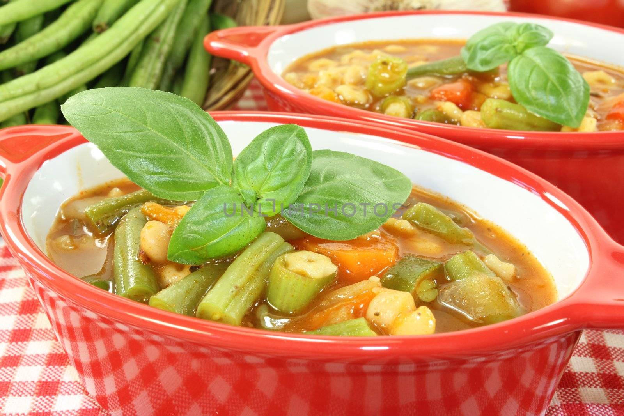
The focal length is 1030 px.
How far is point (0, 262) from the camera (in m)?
0.322
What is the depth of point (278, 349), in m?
0.206
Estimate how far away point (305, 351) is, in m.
0.206
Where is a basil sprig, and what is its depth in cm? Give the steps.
Location: (228, 186)
Edge pixels: (64, 114), (388, 216)
Apparent span = sqrt((388 - 64)^2 + (216 - 114)^2) = 340 px
Physical span: about 8.2 cm
Distance from the camera = focal length * physical span / apparent span = 1030 * 8.2 / 340 = 24.8 cm
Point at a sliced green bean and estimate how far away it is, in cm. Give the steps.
Location: (129, 261)
Edge pixels: (128, 212), (138, 300)
Apparent span = sqrt((138 - 128)^2 + (300 - 212)^2) = 89 px
Physical span: about 2.2 cm
Distance from the camera = focal length * physical span / apparent span = 1030 * 2.2 / 89 = 25.5 cm
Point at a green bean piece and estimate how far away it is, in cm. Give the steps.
Location: (119, 209)
Edge pixels: (88, 219), (184, 201)
Apparent span = sqrt((184 - 88)^2 + (219 - 201)^2) = 98 px
Physical span: about 2.6 cm
Distance from the camera = focal length * physical span / apparent span = 1030 * 2.6 / 98 = 27.3 cm
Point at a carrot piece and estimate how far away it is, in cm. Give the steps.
Location: (354, 255)
Edge pixels: (291, 243), (395, 260)
Apparent span = sqrt((395 - 291)^2 + (260 - 243)^2) = 105 px
Physical span: about 2.6 cm
Distance from the camera = focal length * physical span / apparent span = 1030 * 2.6 / 105 = 25.5 cm
